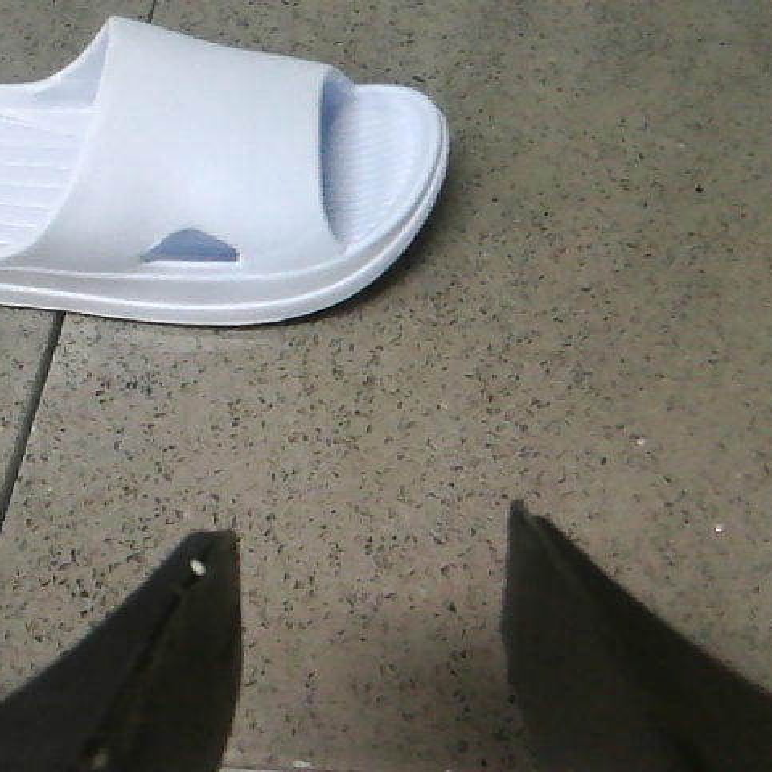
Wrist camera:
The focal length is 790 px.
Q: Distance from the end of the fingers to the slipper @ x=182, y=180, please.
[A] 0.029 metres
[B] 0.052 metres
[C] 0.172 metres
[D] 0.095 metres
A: C
